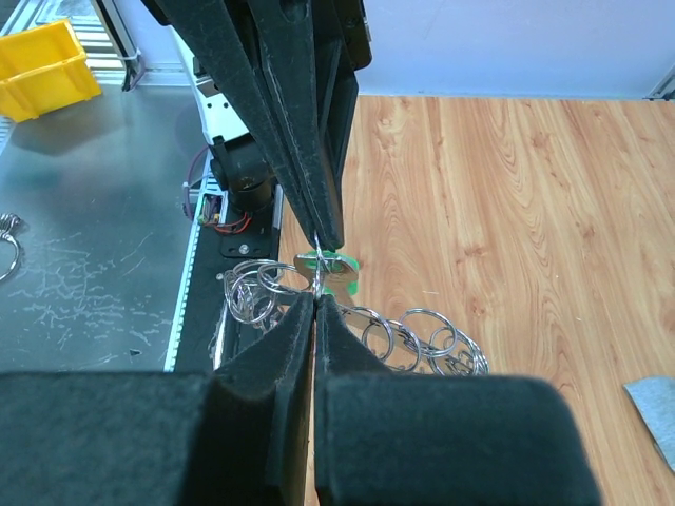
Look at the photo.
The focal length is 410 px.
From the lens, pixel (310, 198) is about 14 cm away.
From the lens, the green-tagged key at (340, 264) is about 16 cm away.
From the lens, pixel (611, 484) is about 46 cm away.
